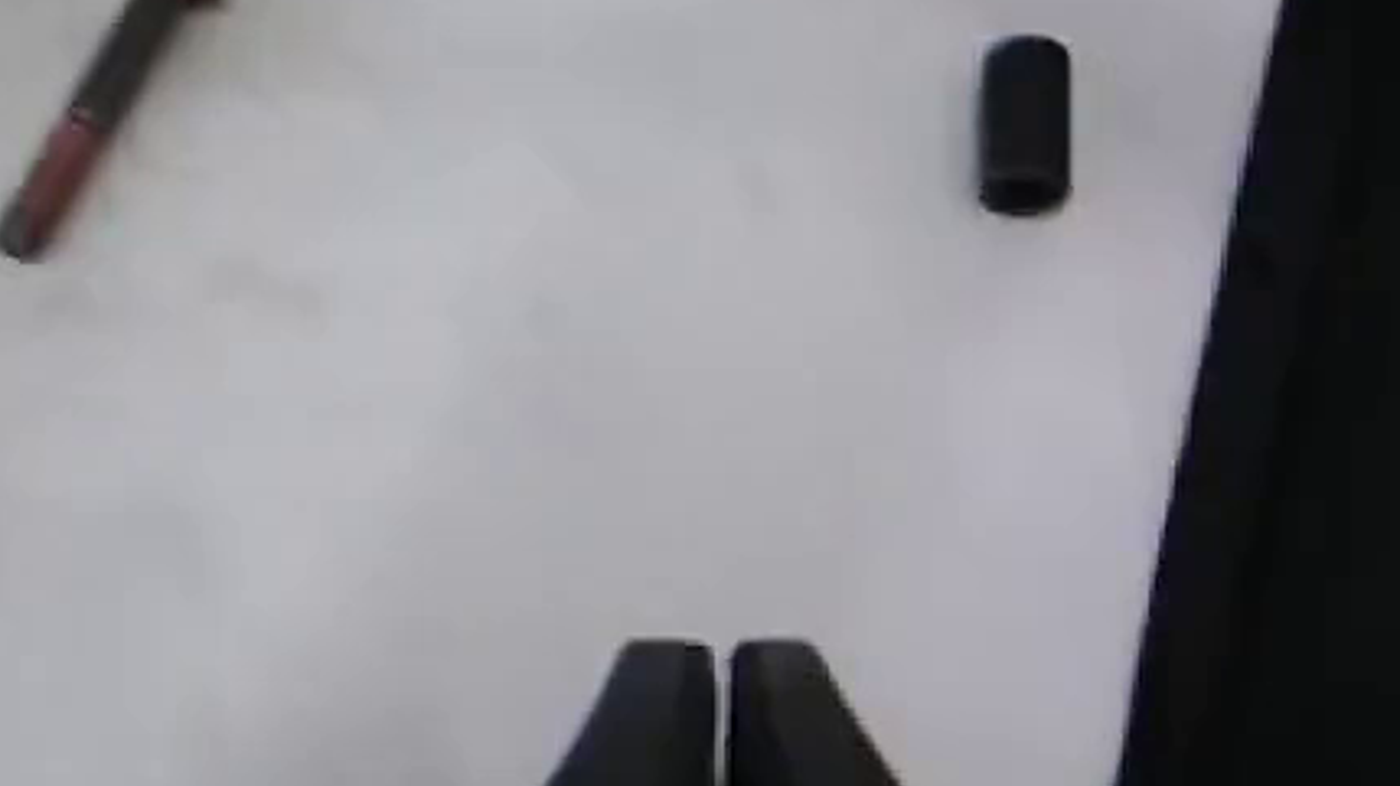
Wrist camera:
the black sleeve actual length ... 3.6 cm.
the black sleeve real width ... 1.8 cm.
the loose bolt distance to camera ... 30.5 cm.
